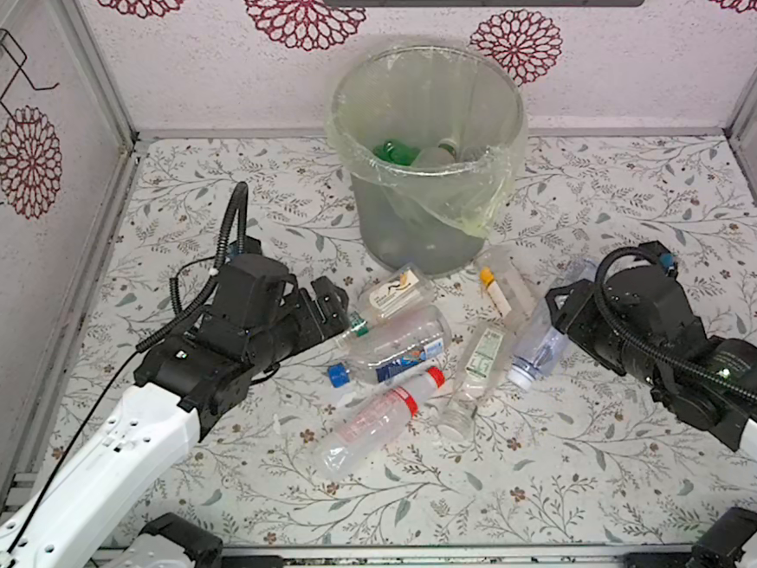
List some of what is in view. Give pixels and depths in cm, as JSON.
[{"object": "grey mesh waste bin", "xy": [428, 135], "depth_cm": 105.6}, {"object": "green plastic bin liner", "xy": [442, 131], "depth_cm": 105.4}]
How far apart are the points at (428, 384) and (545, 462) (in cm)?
18.3
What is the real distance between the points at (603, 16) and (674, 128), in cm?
31.5
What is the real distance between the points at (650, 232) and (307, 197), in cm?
59.5
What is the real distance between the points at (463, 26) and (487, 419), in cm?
64.3
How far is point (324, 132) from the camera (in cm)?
87.4
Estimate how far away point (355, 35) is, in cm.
111.8
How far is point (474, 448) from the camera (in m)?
0.862
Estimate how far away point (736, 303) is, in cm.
100.3
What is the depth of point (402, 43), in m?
0.956
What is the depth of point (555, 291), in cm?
77.9
